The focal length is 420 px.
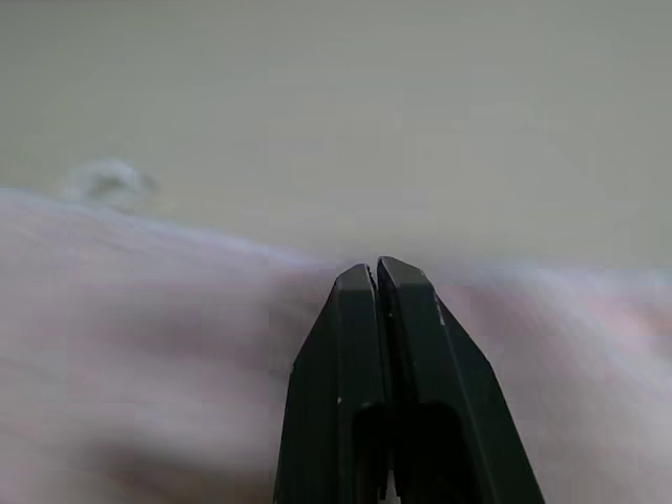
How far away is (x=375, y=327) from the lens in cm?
6.9

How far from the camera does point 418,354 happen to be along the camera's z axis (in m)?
0.063

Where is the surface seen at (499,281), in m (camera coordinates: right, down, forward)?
(0.039, 0.007, 0.097)

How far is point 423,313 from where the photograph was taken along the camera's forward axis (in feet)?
0.227

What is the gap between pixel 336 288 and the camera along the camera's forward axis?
79mm

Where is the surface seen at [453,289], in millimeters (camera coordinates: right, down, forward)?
(28, 9, 98)

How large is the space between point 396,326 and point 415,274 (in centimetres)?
1.4

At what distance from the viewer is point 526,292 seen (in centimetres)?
9.5

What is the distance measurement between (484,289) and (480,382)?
0.129ft

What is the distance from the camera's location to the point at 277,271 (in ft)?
0.364

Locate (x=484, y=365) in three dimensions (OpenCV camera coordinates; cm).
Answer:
(2.3, 1.8, 6.4)

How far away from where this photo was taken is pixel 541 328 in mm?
92

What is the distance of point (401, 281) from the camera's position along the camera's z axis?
0.077 meters

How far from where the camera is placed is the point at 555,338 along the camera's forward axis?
91mm
